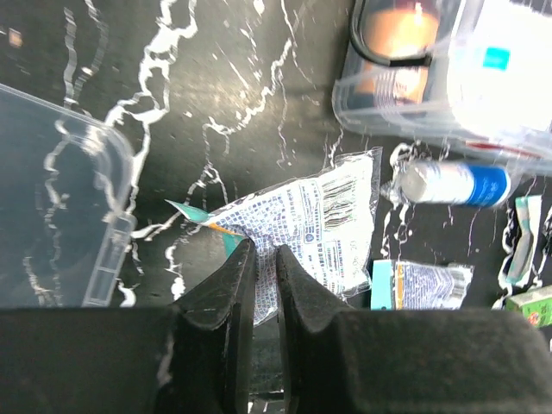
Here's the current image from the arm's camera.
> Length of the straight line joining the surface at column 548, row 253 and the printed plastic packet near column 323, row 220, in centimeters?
32.2 centimeters
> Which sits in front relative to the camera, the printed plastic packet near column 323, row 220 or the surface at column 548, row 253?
the printed plastic packet near column 323, row 220
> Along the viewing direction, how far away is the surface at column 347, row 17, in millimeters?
230 millimeters
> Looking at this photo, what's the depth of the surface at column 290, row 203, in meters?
0.137 meters
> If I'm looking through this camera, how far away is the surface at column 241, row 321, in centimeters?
9.0 centimeters
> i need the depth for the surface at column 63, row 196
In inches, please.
8.0 inches
